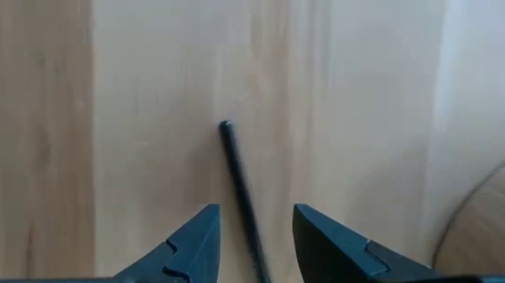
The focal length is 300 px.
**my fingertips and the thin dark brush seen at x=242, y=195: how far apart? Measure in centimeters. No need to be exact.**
About 1 centimeter

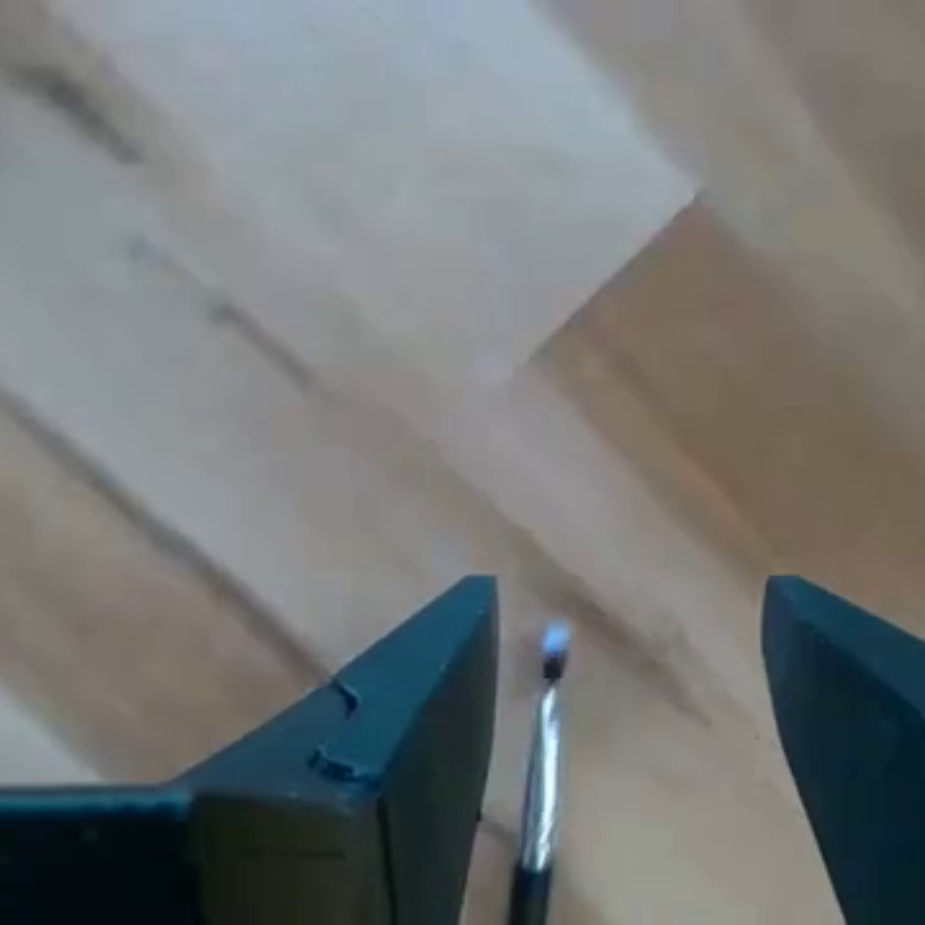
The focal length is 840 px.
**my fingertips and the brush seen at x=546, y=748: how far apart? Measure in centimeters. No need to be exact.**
About 3 centimeters

